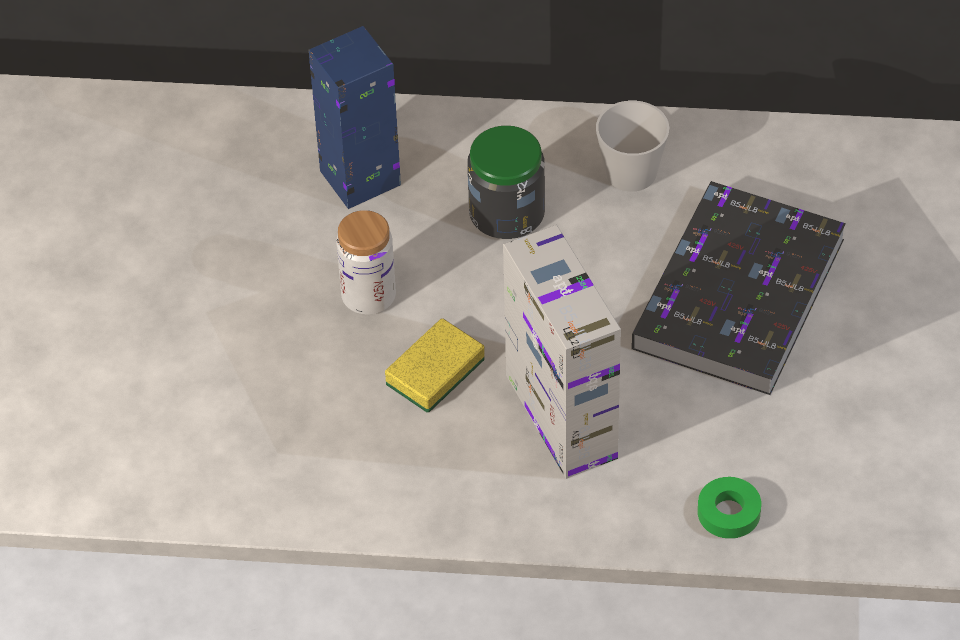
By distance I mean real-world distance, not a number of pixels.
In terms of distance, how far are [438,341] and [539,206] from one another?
0.221 metres

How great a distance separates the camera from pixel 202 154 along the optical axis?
3.702 meters

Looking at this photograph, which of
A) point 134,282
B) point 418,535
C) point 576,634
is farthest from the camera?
point 576,634

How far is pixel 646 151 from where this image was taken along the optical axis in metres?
3.673

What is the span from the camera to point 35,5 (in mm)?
3966

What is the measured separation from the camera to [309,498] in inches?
133.40

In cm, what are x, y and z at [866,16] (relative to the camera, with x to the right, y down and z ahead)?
(48.4, -38.0, 385.3)

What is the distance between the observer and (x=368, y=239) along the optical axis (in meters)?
3.456

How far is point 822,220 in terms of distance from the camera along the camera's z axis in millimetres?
3579

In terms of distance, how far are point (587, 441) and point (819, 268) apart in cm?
37.7

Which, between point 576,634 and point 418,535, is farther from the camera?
point 576,634

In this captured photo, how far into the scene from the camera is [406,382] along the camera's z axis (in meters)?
3.451

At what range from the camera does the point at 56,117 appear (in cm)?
374.4

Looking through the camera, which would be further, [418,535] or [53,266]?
[53,266]

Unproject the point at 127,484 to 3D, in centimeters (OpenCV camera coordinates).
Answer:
(-39.0, 18.2, 340.5)

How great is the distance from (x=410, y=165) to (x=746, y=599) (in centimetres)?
77.9

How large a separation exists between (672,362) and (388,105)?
0.442 m
